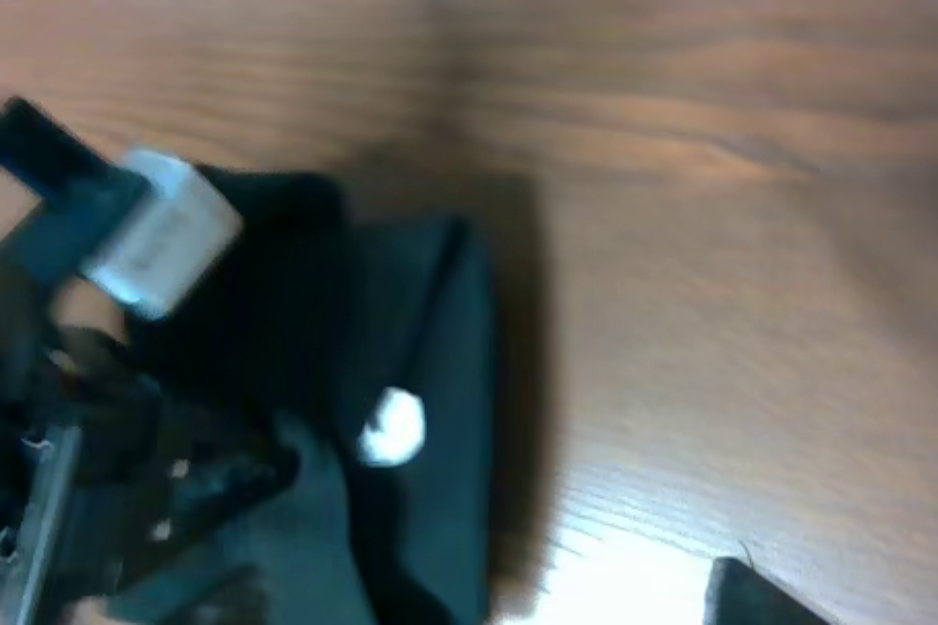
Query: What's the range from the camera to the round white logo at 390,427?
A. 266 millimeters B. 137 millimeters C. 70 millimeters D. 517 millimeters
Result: A. 266 millimeters
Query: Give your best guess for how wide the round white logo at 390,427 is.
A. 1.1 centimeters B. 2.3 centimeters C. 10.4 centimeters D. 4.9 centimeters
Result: B. 2.3 centimeters
